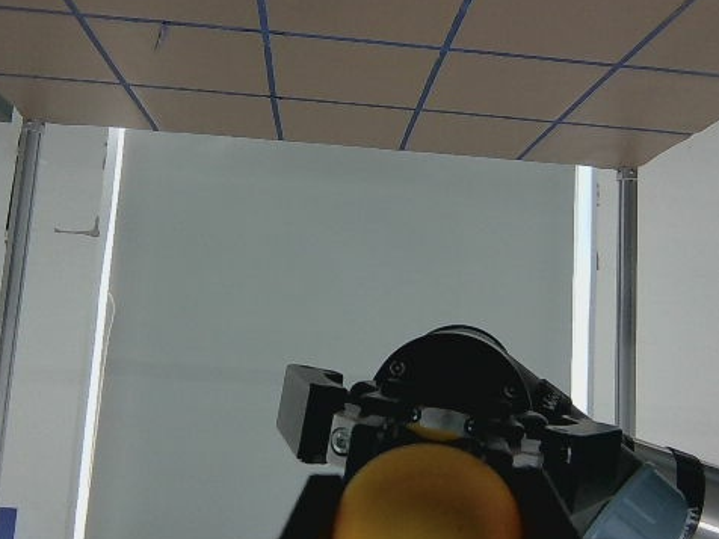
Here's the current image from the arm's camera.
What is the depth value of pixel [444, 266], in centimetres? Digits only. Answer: 246.8
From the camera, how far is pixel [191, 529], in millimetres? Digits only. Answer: 2356
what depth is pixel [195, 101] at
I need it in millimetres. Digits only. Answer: 1202
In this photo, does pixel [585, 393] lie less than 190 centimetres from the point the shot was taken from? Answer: nope
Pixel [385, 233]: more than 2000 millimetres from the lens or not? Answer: yep
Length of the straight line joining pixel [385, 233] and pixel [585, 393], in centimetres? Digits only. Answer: 89.1
